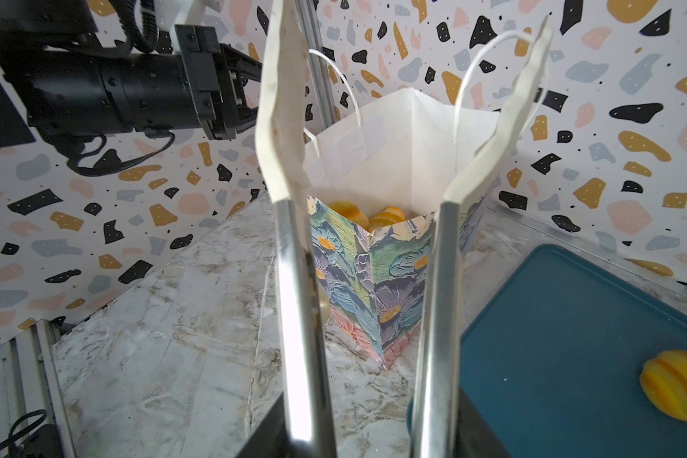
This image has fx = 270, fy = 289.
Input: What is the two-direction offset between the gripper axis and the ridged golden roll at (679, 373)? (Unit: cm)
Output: right 35.0 centimetres; down 17.9 centimetres
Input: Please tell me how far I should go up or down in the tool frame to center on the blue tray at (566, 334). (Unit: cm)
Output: down 19.9 centimetres
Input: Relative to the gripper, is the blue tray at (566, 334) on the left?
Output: no
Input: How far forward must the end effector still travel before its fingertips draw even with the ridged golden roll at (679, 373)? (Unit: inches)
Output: 5.4 inches
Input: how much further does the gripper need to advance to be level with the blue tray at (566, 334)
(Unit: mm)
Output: 211 millimetres
